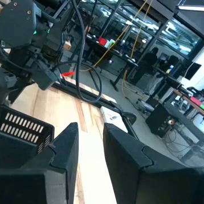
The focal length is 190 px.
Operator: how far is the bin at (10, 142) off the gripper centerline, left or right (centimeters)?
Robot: 13.4 centimeters to the left
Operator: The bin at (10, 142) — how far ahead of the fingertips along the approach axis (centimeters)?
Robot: About 19.7 centimeters
